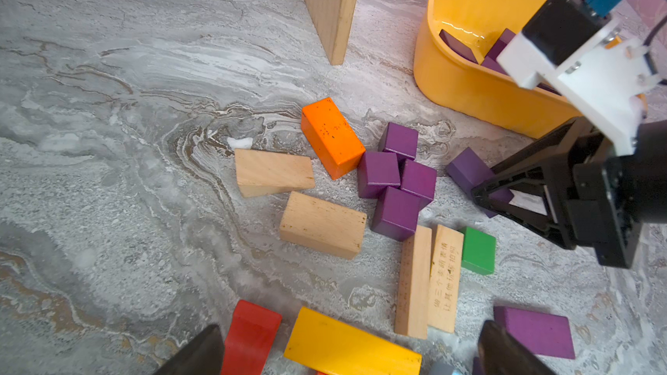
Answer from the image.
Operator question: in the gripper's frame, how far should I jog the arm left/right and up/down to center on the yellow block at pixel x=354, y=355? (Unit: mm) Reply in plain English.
In the end effector's frame, pointing the fingers straight at the yellow block at pixel x=354, y=355 calls for a shift of 1 millimetre right and 83 millimetres down.
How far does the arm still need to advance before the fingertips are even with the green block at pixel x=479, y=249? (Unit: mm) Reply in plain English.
The fingertips would draw level with the green block at pixel x=479, y=249 after a forward move of 115 millimetres.
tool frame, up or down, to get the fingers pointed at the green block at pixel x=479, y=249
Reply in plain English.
To aim directly at the green block at pixel x=479, y=249, the end effector must shift, in its own frame, down.
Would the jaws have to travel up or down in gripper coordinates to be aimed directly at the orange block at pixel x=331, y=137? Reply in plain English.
For pointing at the orange block at pixel x=331, y=137, the required vertical shift in the end effector's frame is up.
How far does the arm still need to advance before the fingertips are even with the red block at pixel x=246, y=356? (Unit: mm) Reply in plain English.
The fingertips would draw level with the red block at pixel x=246, y=356 after a forward move of 39 millimetres.
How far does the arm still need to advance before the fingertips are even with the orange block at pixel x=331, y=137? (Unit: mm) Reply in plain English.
The fingertips would draw level with the orange block at pixel x=331, y=137 after a forward move of 152 millimetres.
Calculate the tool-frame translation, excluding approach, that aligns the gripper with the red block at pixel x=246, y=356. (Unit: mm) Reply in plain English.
The sideways and vertical offset from the gripper's axis to the red block at pixel x=246, y=356 is 66 millimetres left and 76 millimetres down.
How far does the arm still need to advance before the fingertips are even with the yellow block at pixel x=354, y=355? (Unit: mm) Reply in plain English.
The fingertips would draw level with the yellow block at pixel x=354, y=355 after a forward move of 45 millimetres.
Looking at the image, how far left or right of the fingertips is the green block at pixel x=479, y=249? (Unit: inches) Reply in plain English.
Centering the tool tip on the green block at pixel x=479, y=249 calls for a sideways translation of 4.3 inches right.
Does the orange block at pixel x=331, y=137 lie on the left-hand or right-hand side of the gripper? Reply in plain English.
Relative to my fingers, the orange block at pixel x=331, y=137 is on my left.
